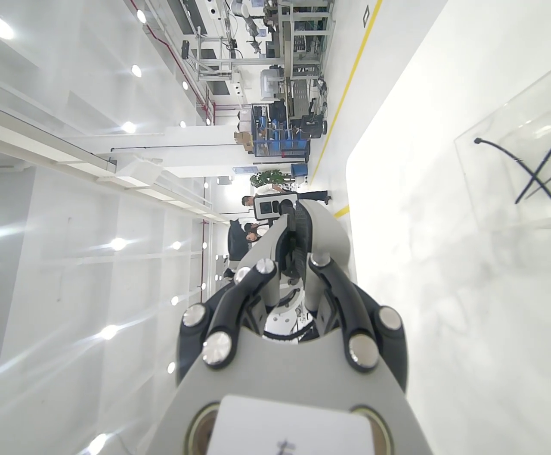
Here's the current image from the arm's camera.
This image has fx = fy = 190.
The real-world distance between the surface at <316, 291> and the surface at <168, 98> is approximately 7.37 m.
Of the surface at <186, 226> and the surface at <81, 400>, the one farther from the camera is the surface at <186, 226>.
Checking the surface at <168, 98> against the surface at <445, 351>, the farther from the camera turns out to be the surface at <168, 98>.
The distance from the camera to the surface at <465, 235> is 0.22 m.
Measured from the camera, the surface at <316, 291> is 0.09 m away.
